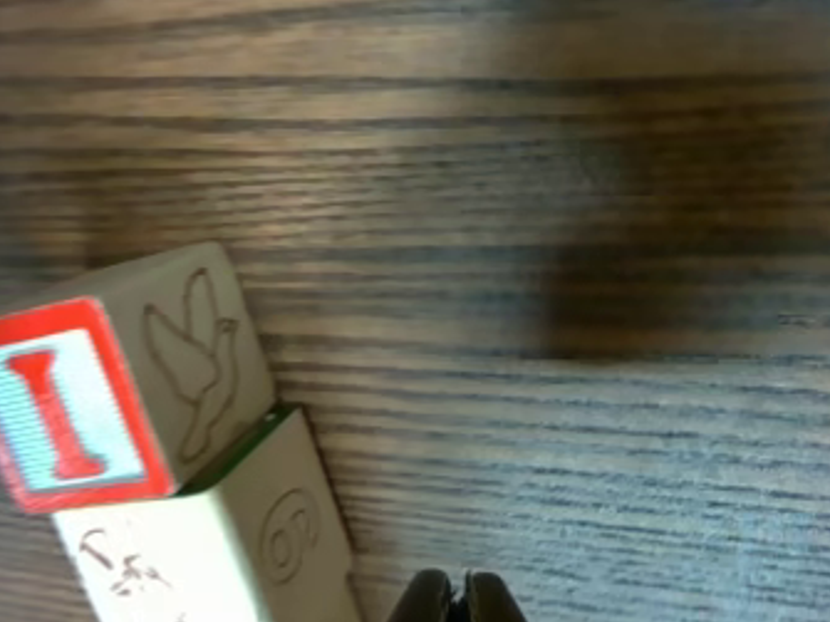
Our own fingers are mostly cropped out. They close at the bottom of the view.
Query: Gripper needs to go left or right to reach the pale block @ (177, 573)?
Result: left
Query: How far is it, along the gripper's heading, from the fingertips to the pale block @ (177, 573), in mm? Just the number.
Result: 17
